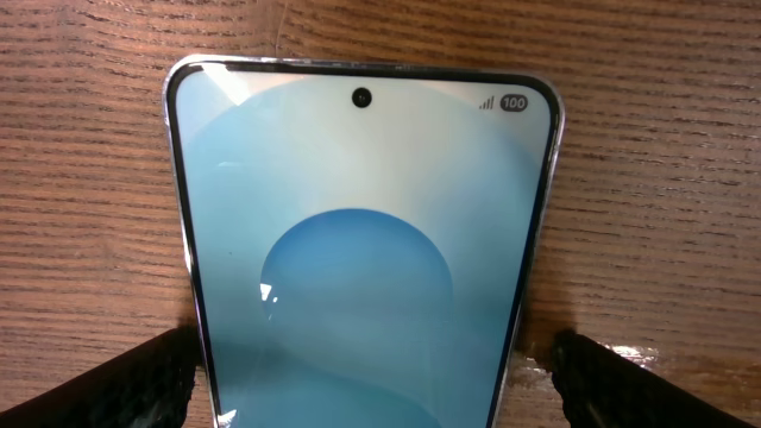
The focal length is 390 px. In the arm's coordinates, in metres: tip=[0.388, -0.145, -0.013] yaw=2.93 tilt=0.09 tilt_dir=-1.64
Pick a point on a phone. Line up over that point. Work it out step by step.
Phone: at (363, 170)
Spot straight below the gripper: (377, 351)
Gap right in the image ≈ -0.004 m
Gap up in the image ≈ 0.046 m
Image right, in the arm's axes = (cos(yaw), sin(yaw)) = (cos(2.93), sin(2.93)) = (-0.978, 0.210)
Image up, in the arm's axes = (-sin(yaw), cos(yaw)) = (-0.210, -0.978)
Move = gap right · image right + gap up · image up = -0.004 · (-0.978, 0.210) + 0.046 · (-0.210, -0.978) = (-0.006, -0.046) m
Goal = tip + move = (0.388, -0.145) + (-0.006, -0.046) = (0.382, -0.191) m
Distance to move = √((-0.006)² + (-0.046)²) = 0.046 m
Lined up before the move (within 0.02 m)? 0.046 ≥ 0.02, so no
